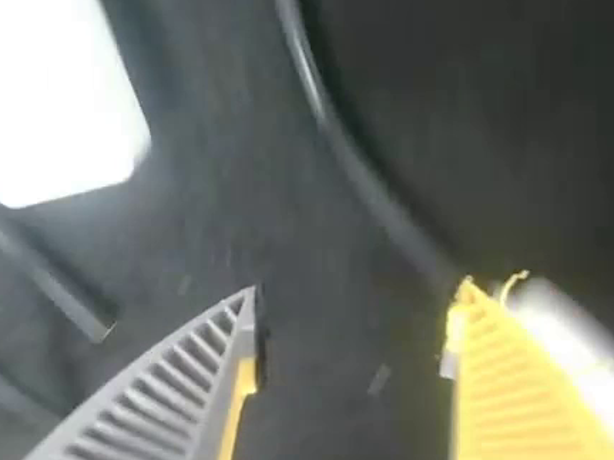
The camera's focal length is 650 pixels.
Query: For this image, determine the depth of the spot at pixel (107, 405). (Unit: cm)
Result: 9.6cm
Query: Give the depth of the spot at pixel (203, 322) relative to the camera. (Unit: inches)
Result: 4.6in
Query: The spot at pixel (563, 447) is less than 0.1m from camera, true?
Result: yes
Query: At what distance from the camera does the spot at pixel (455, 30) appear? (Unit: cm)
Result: 14.0cm
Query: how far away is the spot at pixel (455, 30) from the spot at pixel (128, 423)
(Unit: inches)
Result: 4.0in
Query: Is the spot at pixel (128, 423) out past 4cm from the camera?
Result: yes
